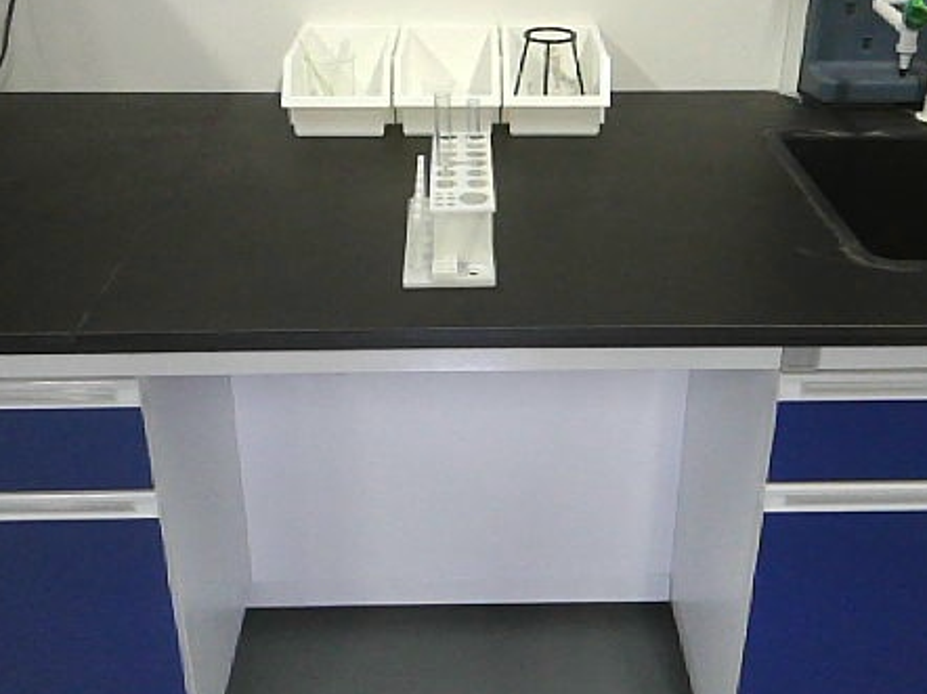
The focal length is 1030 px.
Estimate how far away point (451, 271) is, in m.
1.109
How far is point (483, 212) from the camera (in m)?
1.090
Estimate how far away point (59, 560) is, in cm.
118.3
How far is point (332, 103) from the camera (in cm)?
148.4
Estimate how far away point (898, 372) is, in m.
1.092
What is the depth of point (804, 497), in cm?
116.1
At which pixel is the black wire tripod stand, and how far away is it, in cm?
(548, 42), 162.9 cm
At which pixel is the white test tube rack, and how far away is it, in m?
(451, 221), 1.092 m
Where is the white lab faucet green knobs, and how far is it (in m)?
(904, 19), 1.338 m
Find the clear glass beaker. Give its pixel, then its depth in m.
(328, 68), 1.626 m
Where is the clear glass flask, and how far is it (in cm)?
(550, 68), 160.3 cm
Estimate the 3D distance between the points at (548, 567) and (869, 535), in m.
0.604
